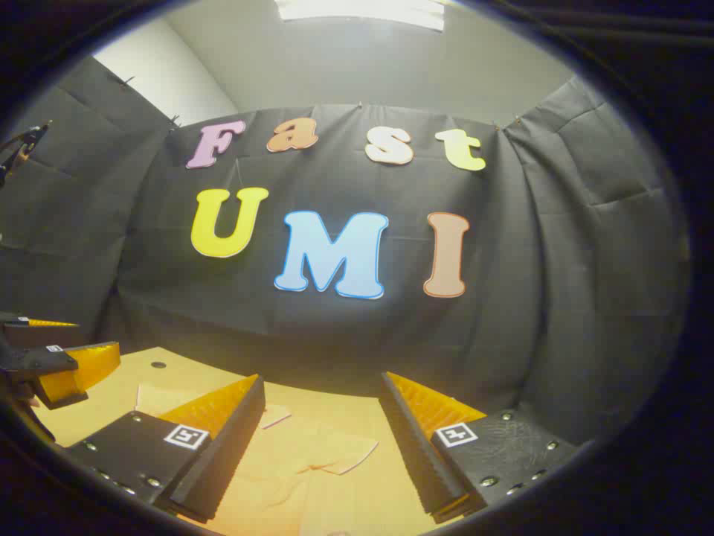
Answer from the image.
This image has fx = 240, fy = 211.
The distance from the camera to the tabletop @ (172, 380) is 46 centimetres.
The distance from the camera to point (445, 400) comes out to 10 centimetres.
The camera sees point (434, 312) at a depth of 72 centimetres.
